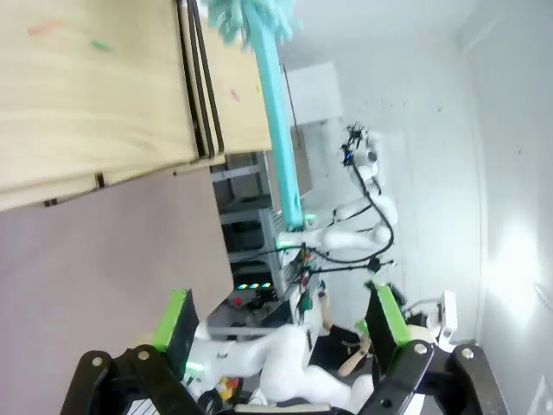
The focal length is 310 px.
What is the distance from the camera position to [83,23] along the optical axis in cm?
17.5

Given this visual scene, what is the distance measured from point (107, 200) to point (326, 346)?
226.8 centimetres

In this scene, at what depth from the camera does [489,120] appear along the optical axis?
243.0 centimetres

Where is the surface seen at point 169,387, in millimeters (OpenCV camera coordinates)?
(-33, 54, 83)

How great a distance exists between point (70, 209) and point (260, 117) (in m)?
0.389

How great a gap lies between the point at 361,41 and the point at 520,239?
241.6cm

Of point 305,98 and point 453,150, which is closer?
point 305,98

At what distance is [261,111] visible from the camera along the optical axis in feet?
1.742

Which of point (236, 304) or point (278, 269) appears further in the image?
point (236, 304)

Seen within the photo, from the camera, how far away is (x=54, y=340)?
1.342 feet

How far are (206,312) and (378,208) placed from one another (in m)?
1.269

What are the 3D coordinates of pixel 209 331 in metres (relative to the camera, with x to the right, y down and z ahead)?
(-0.542, 0.947, 2.333)

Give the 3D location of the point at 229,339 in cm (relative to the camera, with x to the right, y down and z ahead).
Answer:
(-41.9, 110.0, 254.9)

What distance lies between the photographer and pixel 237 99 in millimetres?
439

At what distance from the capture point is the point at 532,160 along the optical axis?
1.739 m

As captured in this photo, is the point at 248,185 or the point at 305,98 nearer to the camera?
the point at 305,98

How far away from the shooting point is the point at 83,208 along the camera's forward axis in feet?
1.721

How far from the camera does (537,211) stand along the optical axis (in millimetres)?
1739

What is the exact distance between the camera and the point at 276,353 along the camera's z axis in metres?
0.850

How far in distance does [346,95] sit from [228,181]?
152.8 centimetres

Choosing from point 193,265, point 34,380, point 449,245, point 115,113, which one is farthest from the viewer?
point 449,245

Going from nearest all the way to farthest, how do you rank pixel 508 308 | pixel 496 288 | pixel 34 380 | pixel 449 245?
1. pixel 34 380
2. pixel 508 308
3. pixel 496 288
4. pixel 449 245

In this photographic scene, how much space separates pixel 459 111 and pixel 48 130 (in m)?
3.489
